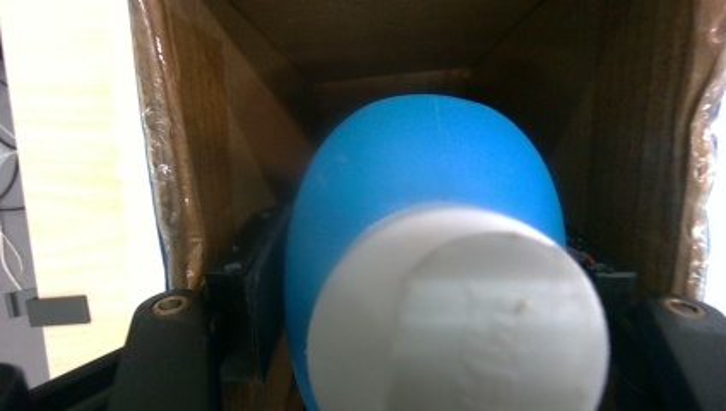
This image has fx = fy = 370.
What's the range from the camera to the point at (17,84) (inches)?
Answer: Close to 10.0in.
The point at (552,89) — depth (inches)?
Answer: Its depth is about 4.4in.
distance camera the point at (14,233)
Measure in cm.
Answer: It's roughly 28.1cm from the lens.
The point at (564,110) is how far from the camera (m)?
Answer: Roughly 0.104m from the viewpoint.
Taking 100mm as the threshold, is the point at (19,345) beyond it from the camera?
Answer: yep
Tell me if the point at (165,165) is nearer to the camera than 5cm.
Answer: nope
